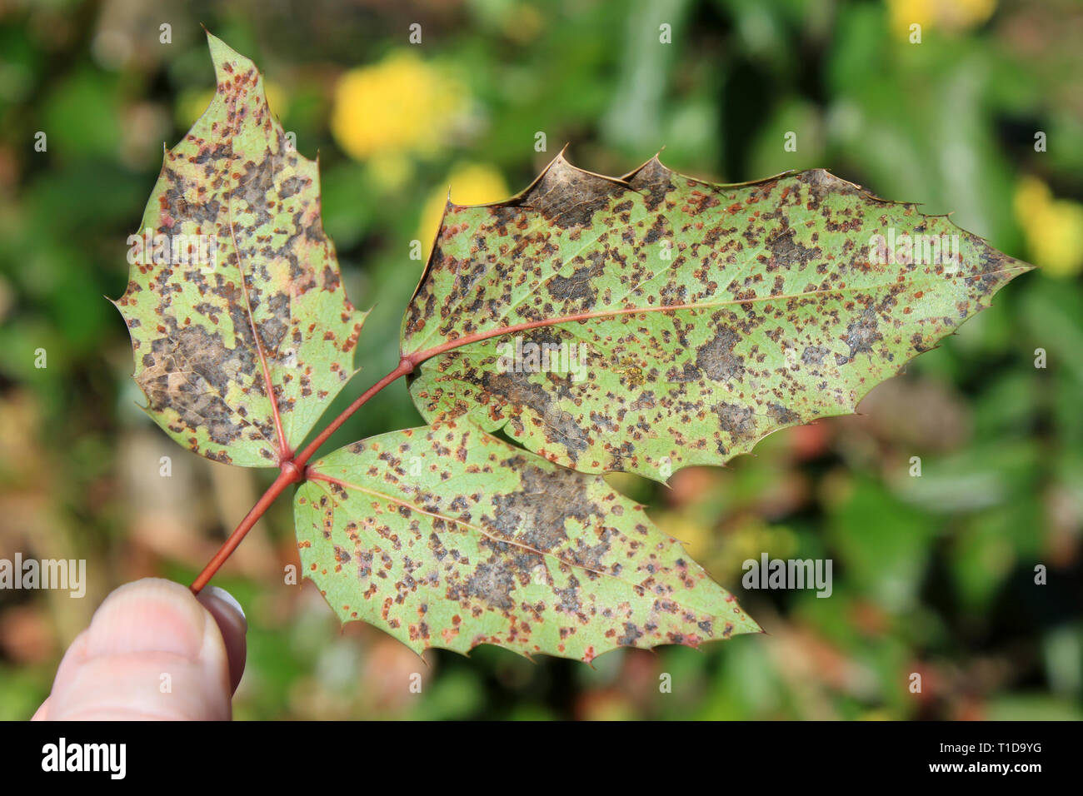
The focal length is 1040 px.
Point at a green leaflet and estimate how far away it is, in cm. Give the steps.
Position in the image: (679, 312)
Opposite edges: (401, 338), (1025, 269)
Apparent span = sqrt((1025 - 401)^2 + (338 - 269)^2) = 628 px
Real span ≈ 6.8 cm
Depth = focal length * real span / apparent span = 1040 * 6.8 / 628 = 11.3 cm
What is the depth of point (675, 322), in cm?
11.3
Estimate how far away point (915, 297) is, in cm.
10.7
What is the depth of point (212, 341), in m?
0.119
